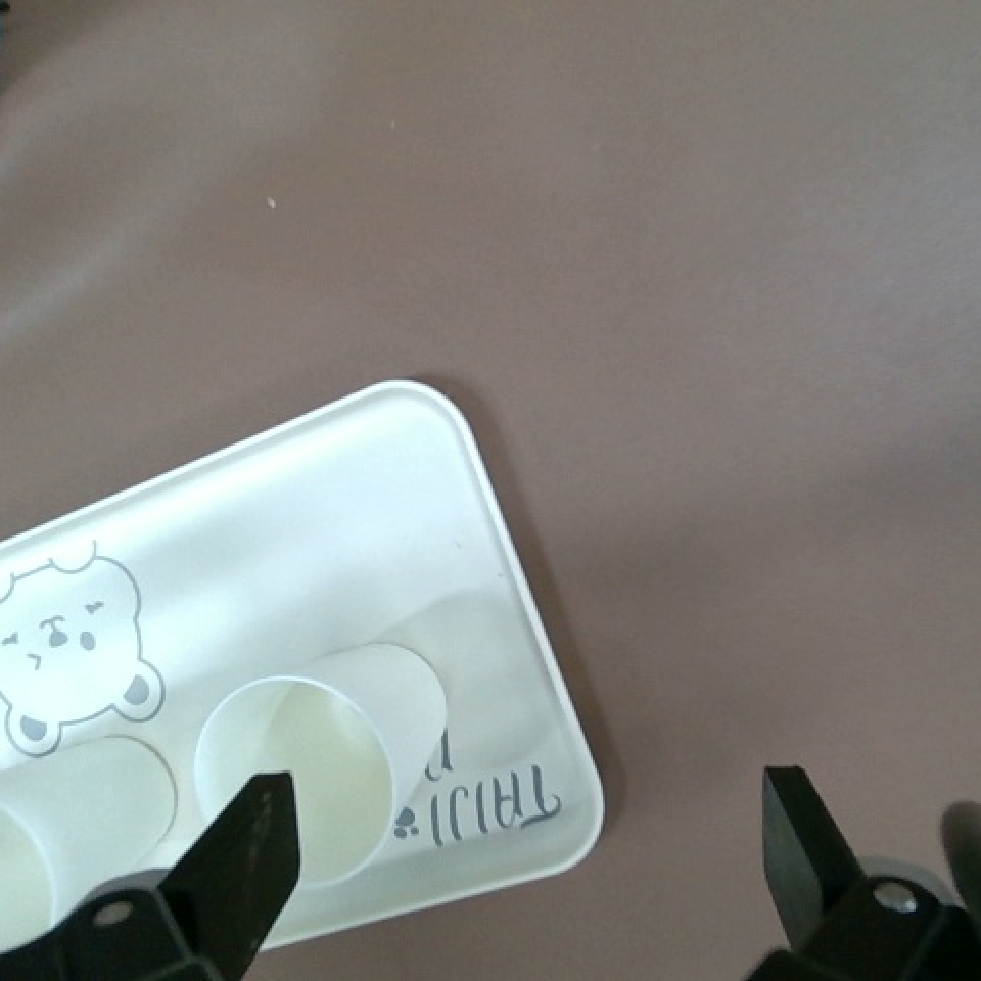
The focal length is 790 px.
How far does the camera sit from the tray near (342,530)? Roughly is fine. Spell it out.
Thirty-five centimetres.

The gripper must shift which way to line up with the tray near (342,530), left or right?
Left.

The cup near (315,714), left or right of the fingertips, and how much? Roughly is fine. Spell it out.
Left by ten centimetres.

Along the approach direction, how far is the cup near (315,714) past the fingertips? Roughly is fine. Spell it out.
Seventeen centimetres.

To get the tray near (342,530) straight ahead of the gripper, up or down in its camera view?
Up.

